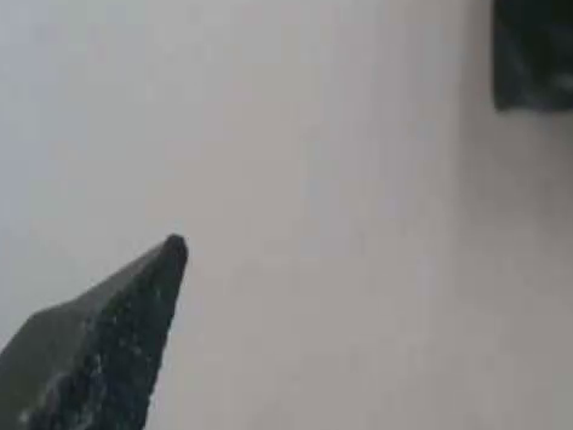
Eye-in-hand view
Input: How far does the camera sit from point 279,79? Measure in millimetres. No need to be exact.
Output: Depth: 479 mm.
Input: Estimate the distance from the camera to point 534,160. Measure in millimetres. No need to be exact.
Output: 453 mm.
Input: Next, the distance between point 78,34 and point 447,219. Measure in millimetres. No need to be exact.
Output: Just about 318 mm.
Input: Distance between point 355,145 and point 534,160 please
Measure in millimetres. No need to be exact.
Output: That's roughly 146 mm.
